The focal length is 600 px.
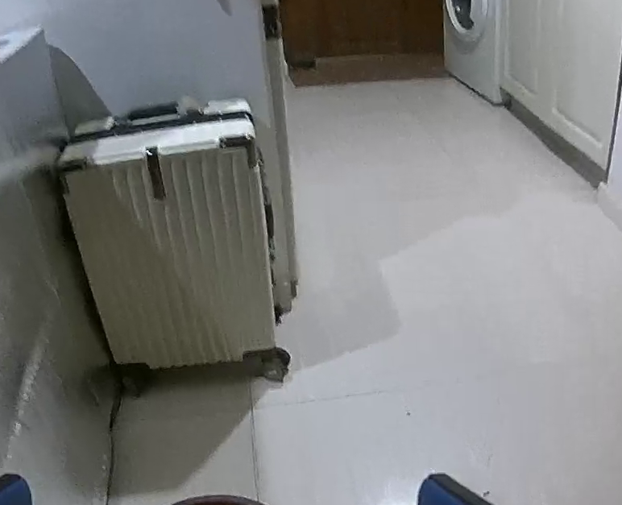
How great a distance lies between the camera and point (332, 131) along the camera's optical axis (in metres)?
2.380

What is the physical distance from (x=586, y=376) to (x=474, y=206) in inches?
29.24

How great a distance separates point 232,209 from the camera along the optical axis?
1.025 m

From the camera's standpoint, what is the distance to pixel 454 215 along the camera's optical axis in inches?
70.32

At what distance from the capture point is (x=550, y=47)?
1994 millimetres

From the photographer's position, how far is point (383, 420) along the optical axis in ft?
3.738

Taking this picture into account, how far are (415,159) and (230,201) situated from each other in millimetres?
1258

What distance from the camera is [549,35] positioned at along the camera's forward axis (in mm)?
1978

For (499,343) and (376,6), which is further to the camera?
(376,6)

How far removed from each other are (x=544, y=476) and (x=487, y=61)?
6.669 feet

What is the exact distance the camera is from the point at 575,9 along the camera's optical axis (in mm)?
1765

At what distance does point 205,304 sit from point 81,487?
1.378 ft

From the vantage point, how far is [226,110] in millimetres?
1065

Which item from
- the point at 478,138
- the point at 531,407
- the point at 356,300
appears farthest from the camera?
the point at 478,138

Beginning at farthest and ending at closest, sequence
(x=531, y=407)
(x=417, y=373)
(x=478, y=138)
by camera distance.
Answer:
(x=478, y=138), (x=417, y=373), (x=531, y=407)

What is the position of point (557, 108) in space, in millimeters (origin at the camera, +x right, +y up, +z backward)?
(914, 545, -2042)

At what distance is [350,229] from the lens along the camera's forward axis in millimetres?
1743

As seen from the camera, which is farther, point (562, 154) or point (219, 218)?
point (562, 154)

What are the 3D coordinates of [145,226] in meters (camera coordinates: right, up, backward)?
(-0.286, 0.048, -1.018)

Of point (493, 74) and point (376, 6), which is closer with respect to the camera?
point (493, 74)

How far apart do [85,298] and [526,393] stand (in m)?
0.910

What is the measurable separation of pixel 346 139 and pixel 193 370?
4.297 feet

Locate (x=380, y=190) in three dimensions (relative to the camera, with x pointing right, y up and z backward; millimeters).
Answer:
(227, 202, -1933)
